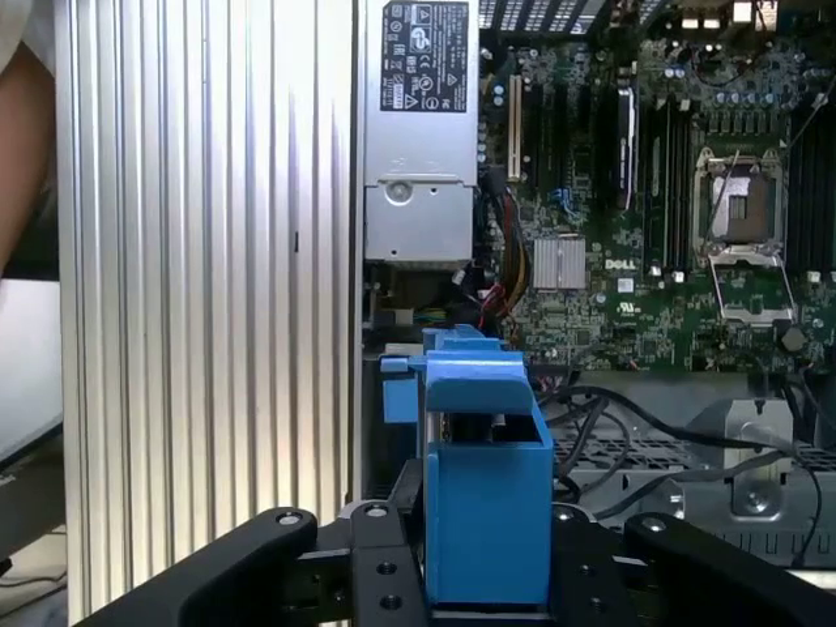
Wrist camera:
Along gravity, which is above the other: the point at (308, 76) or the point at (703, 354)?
point at (703, 354)
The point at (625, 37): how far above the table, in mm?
51
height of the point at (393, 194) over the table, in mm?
164
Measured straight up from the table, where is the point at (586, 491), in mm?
97
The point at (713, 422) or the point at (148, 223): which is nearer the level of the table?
point at (148, 223)
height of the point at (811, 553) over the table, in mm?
104
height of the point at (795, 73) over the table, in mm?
34
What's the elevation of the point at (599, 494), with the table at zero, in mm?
97
